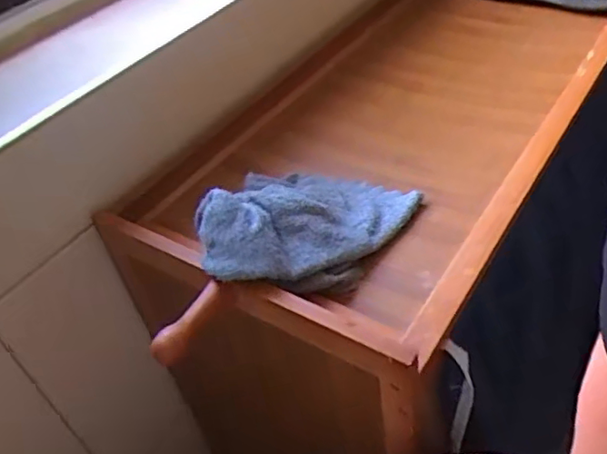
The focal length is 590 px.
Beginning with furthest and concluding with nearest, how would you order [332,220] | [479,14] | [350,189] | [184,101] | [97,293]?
[479,14] → [97,293] → [184,101] → [350,189] → [332,220]

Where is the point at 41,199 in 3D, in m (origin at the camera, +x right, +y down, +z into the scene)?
(-0.225, -0.024, 0.506)

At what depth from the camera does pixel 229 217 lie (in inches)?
15.95

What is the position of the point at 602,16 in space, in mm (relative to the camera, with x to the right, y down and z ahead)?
(346, -243, 681)

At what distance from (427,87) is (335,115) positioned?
111 mm

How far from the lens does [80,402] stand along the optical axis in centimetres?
71.1

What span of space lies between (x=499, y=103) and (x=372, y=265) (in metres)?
0.261

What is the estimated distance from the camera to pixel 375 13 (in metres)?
0.735

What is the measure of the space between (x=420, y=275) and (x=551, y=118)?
0.236 m

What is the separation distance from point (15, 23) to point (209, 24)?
0.634ft

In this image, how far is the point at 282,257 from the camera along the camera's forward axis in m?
0.403

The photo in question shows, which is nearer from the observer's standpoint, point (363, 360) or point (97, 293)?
point (363, 360)

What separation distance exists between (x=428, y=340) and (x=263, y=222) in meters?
0.137

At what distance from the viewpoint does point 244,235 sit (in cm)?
39.8

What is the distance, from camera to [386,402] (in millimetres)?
390

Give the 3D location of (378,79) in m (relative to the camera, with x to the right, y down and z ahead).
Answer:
(0.082, -0.162, 0.647)

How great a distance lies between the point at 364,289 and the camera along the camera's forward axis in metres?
0.425

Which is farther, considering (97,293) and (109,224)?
(97,293)

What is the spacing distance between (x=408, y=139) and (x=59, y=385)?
19.06 inches

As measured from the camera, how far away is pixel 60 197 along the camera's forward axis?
516 mm

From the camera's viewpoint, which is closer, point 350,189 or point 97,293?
point 350,189

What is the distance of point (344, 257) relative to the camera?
430mm

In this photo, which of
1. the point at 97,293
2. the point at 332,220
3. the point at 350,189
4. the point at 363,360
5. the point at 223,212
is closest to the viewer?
the point at 363,360
